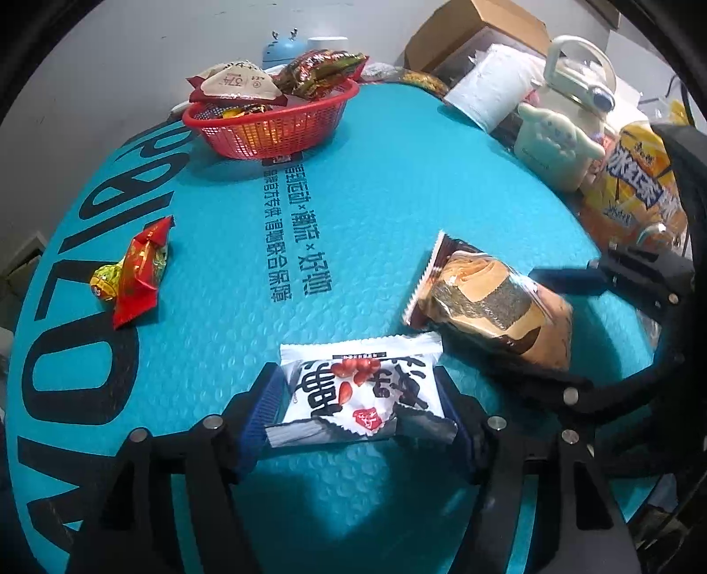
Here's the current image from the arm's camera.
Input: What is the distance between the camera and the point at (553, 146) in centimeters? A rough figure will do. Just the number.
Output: 18
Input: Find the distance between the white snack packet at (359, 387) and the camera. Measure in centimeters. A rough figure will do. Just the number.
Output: 10
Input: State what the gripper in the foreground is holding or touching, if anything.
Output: A white wrapped snack packet
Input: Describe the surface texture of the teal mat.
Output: Small raised bumps
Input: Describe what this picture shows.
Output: A black gripper reaches over a teal surface with wrapped snacks on it, while a red basket of packets and assorted household items sit toward the back.
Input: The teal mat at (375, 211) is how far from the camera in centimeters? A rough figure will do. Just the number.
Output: 18
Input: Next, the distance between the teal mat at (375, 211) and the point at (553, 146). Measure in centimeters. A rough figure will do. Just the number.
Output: 20
